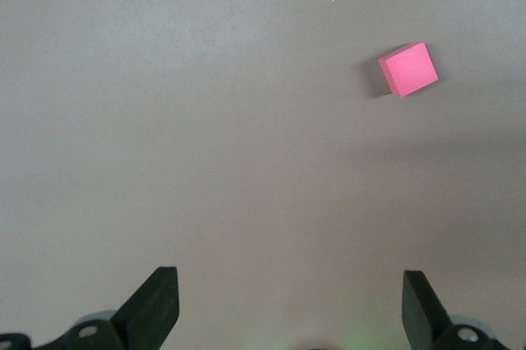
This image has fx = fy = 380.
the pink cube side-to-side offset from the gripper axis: Right 14 cm
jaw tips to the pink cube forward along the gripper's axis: 39 cm
